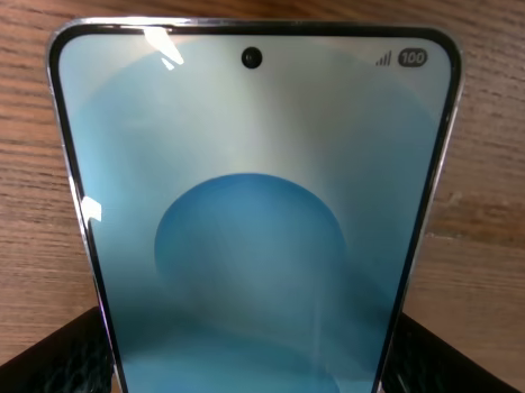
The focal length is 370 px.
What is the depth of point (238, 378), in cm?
8.8
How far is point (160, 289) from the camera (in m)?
0.076
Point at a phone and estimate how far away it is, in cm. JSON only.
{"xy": [255, 130], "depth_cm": 6.2}
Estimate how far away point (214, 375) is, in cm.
8.7
